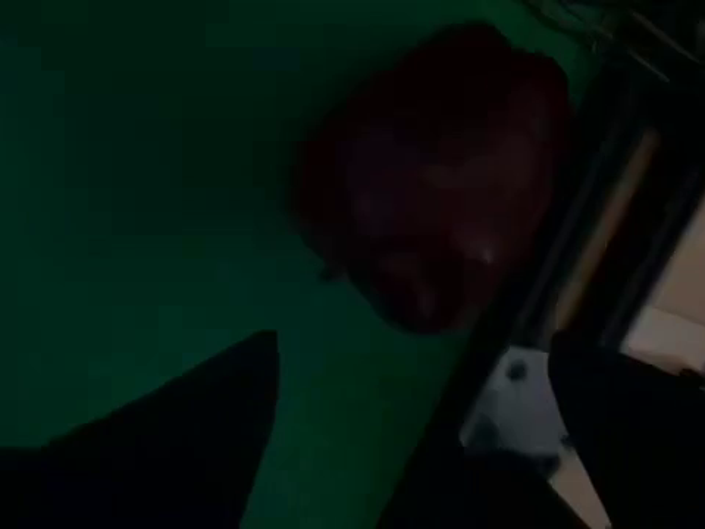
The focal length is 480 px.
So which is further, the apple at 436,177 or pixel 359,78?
That would be pixel 359,78.

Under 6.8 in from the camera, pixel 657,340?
no

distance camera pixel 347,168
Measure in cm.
Roughly 13.2 cm from the viewpoint.

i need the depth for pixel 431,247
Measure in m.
Approximately 0.135 m.

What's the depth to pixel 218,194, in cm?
15.8 cm or so.

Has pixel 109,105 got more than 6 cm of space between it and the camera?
yes

